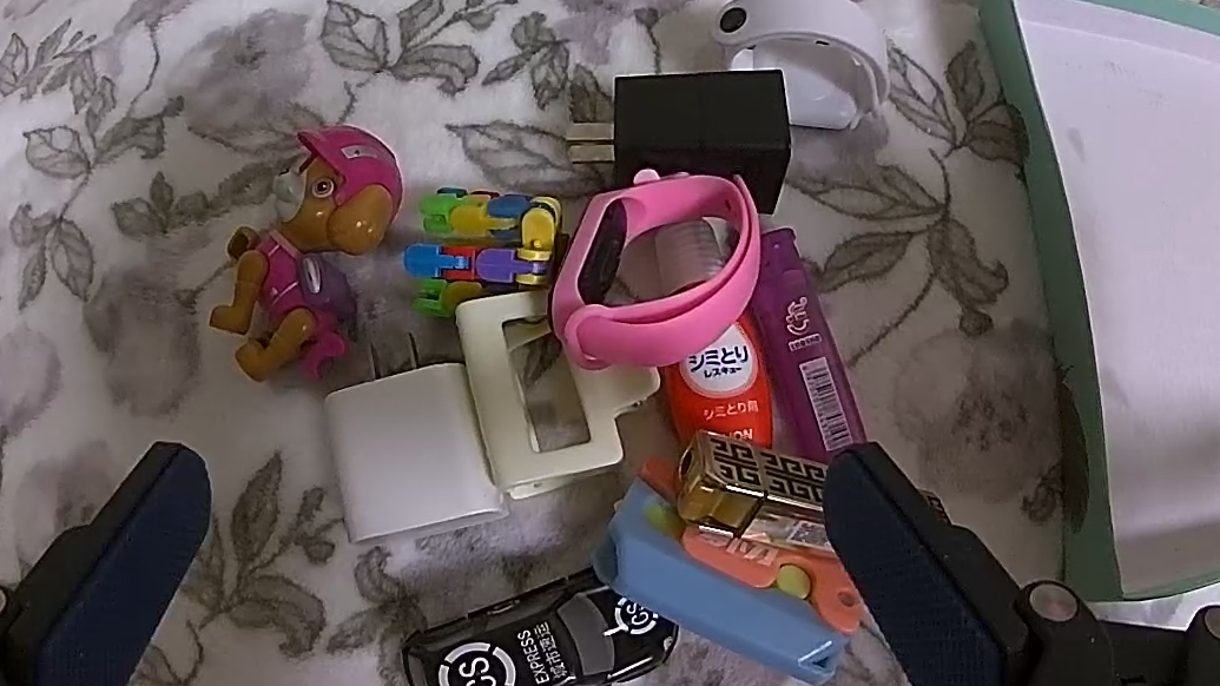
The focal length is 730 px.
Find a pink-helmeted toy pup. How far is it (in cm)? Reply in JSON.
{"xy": [342, 193], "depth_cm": 21.0}
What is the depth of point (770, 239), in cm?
21.0
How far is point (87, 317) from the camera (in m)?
0.240
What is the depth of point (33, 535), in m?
0.206
